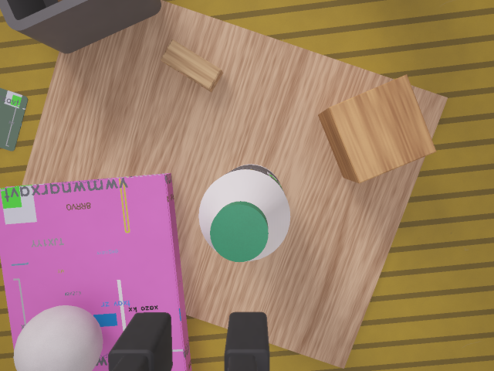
I'm the arm. In my wrist camera, how far is the block at column 377, row 131 above or below where I'm pointing?
up by 5.9 cm
Which of these is nearer to the robot's fingertips: the block at column 191, row 66 or the bottle at column 245, row 219?
the bottle
Could you work out the full three-part move from my fingertips to the ball at column 59, row 341?
left by 13.5 cm, then down by 10.2 cm, then forward by 18.4 cm
